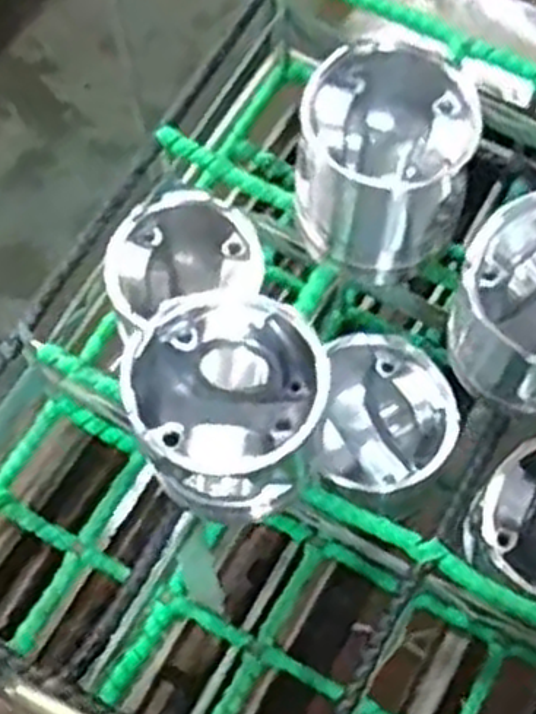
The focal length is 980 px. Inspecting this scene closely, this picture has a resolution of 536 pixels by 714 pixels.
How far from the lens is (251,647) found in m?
0.578

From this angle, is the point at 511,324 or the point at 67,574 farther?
the point at 67,574

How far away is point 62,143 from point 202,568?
1147 mm

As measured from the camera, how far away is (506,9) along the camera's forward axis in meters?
0.765

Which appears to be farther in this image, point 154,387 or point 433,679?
point 433,679

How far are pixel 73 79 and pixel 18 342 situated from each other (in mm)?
1192

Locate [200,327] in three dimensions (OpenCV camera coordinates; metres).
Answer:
(-0.032, -0.013, 0.485)

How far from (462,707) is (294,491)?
0.608 feet

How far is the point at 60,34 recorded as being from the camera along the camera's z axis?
1656 mm

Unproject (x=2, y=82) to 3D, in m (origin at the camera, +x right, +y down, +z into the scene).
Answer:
(-0.413, -0.420, 1.637)

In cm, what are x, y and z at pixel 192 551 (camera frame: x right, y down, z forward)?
(-4.6, 11.6, 58.0)

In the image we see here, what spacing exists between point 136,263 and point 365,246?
0.472ft

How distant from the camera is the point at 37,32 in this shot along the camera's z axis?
5.427 feet

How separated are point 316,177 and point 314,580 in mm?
241

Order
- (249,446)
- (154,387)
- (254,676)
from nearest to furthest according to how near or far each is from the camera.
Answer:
(249,446) → (154,387) → (254,676)

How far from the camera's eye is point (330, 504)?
1.717 feet

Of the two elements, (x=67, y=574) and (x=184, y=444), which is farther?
(x=67, y=574)

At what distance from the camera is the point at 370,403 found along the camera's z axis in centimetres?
59.7

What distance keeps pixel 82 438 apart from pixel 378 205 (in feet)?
0.833

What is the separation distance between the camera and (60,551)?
628 mm

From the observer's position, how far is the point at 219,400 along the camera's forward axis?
1.681 feet

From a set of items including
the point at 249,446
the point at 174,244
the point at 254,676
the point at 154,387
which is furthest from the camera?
the point at 174,244

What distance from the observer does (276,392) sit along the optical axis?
0.502m
